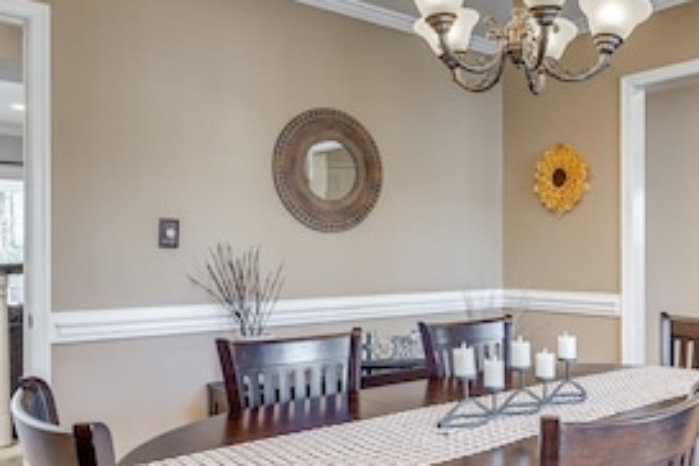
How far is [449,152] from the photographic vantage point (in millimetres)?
4174

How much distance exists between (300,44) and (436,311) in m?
1.58

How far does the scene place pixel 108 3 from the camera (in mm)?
3186

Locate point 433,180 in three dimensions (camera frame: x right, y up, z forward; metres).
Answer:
(0.50, 0.29, 4.11)

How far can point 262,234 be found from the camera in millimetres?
3553

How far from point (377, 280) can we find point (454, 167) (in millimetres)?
824

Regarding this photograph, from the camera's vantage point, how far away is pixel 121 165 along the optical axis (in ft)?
10.5

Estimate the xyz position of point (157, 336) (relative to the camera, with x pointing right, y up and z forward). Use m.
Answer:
(-0.78, -0.44, 3.27)

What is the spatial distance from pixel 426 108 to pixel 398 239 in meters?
0.75

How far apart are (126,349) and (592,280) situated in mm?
2296

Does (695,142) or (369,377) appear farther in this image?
(695,142)

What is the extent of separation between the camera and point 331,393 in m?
2.42

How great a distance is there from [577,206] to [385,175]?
106cm

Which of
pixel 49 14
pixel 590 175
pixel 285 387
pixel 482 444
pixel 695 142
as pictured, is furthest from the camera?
pixel 695 142

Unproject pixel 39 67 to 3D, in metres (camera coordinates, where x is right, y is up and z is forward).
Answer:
(-1.12, 0.61, 3.01)

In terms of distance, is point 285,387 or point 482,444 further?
point 285,387

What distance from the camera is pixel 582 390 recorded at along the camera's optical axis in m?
2.13

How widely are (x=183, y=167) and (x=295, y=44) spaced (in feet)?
2.75

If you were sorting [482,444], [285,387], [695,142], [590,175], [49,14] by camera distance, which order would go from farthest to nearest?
[695,142] > [590,175] > [49,14] > [285,387] > [482,444]

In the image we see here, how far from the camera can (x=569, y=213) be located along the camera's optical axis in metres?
3.94

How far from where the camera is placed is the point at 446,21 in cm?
205

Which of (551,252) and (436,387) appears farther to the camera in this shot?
(551,252)

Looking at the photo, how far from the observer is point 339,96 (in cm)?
378
